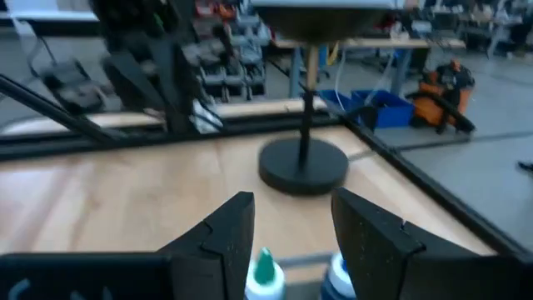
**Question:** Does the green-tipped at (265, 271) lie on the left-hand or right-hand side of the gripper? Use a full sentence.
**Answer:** The side of the gripper that the green-tipped at (265, 271) is on is the left.

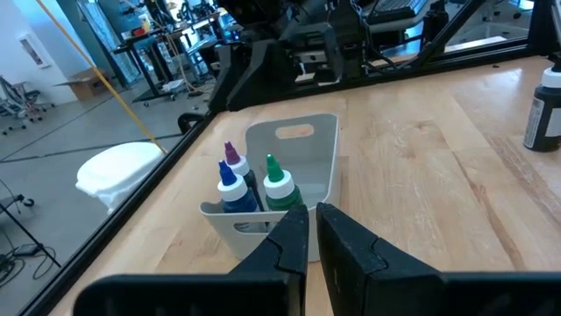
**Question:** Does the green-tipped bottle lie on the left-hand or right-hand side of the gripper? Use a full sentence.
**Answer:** The side of the gripper that the green-tipped bottle is on is the left.

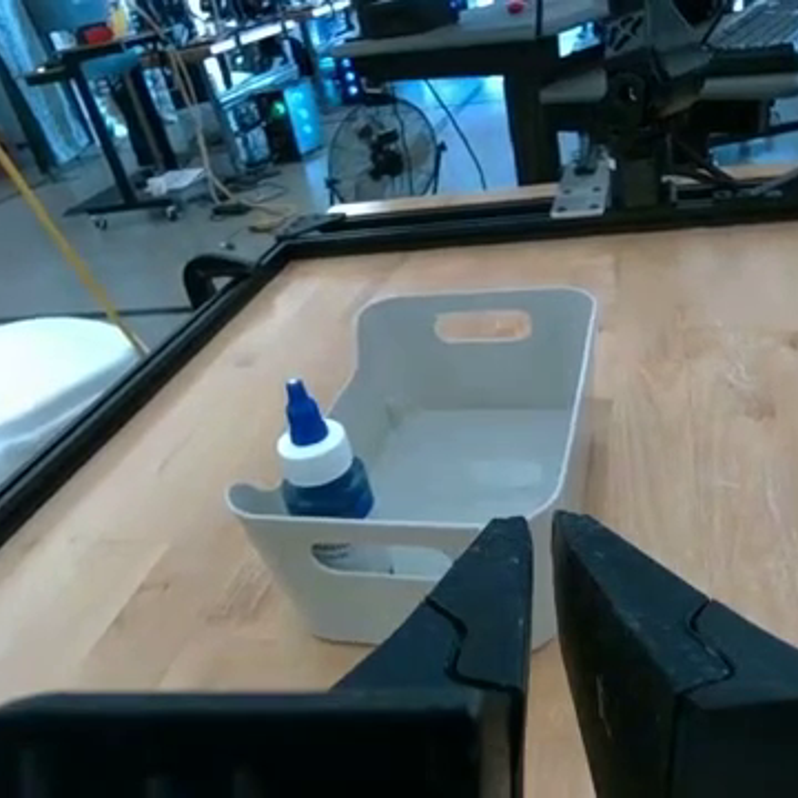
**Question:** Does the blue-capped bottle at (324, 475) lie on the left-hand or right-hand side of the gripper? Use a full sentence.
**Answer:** The side of the gripper that the blue-capped bottle at (324, 475) is on is the left.

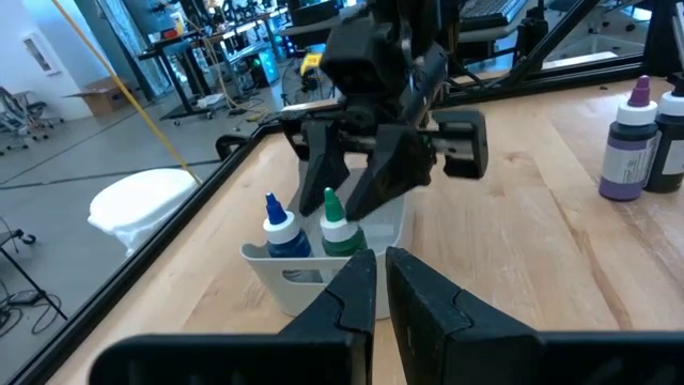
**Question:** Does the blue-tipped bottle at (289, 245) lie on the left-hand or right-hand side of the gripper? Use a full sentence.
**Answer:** The side of the gripper that the blue-tipped bottle at (289, 245) is on is the left.

